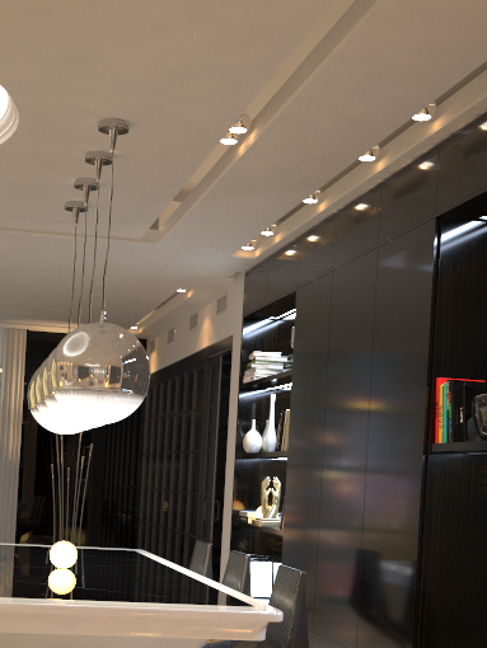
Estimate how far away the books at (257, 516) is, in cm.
747.1
